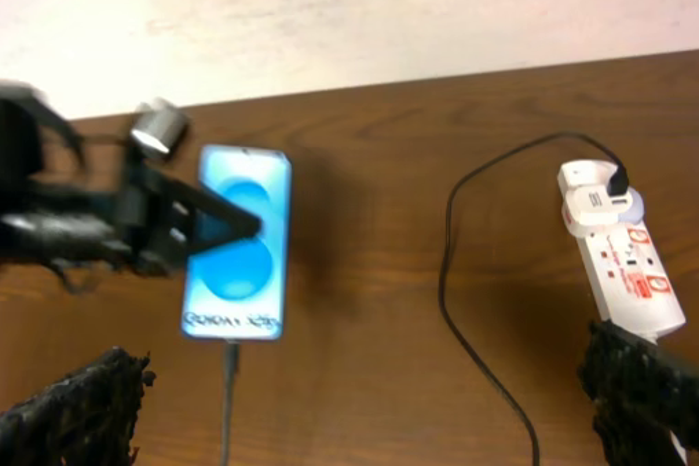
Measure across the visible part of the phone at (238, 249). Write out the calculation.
True size ≈ 15.7 cm
Opposite edges: (230, 339), (248, 149)
Size in pixels = √((248 − 230)² + (339 − 149)²) = 191 px
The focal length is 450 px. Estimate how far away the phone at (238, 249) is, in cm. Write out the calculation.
Depth = focal length × true size / size in pixels = 450 × 15.7 / 191 = 37.0 cm
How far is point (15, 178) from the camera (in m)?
0.29
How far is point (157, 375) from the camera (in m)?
0.48
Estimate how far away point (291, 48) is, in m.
0.64
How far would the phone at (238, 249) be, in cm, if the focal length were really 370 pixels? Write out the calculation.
Depth = focal length × true size / size in pixels = 370 × 15.7 / 191 = 30.4 cm
